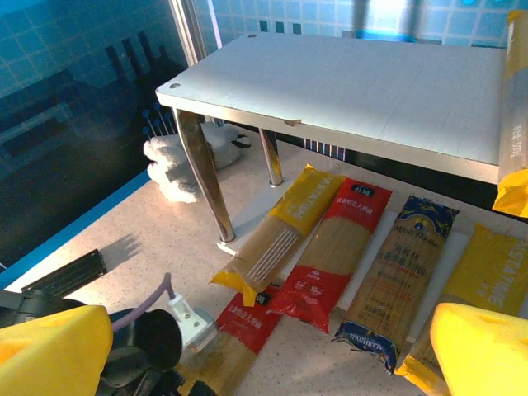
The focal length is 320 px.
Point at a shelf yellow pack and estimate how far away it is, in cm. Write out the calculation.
Pixel: (292, 219)
Edge pixels: (264, 218), (298, 246)
Span in pixels = sqrt((298 - 264)^2 + (246 - 218)^2) = 44 px
Actual span: about 7.4 cm
Distance = focal length * actual span / span in pixels = 320 * 7.4 / 44 = 53.8 cm
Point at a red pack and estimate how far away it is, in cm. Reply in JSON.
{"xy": [312, 290], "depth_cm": 43.7}
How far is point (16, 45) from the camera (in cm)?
56.9
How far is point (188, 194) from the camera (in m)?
0.677
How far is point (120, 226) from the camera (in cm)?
72.1
